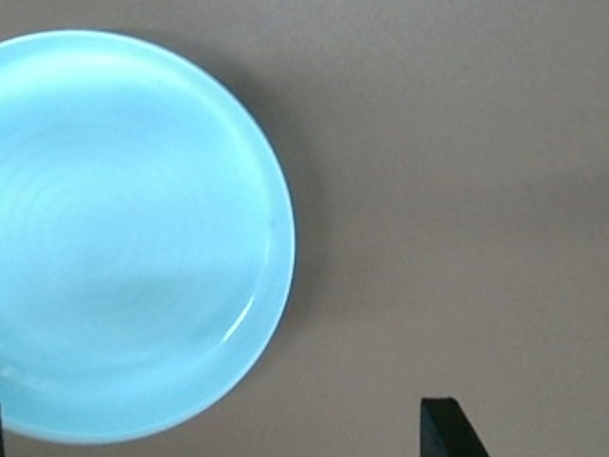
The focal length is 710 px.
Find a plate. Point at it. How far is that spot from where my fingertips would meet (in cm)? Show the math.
Where the fingertips would meet: pixel (212, 414), depth ≈ 16.4 cm
Plate: pixel (81, 225), depth ≈ 32.4 cm
Forward = object depth − fingertip depth = 32.4 − 16.4 = 16.0 cm
Right of the fingertips ≈ -7.1 cm
Down from the fingertips ≈ -2.8 cm
Straight-line distance = √(forward² + right² + down²) = √(16.0² + (-7.1)² + (-2.8)²) = 17.7 cm
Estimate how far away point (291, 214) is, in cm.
31.2
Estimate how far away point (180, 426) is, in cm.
34.3
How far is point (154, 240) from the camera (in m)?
0.326
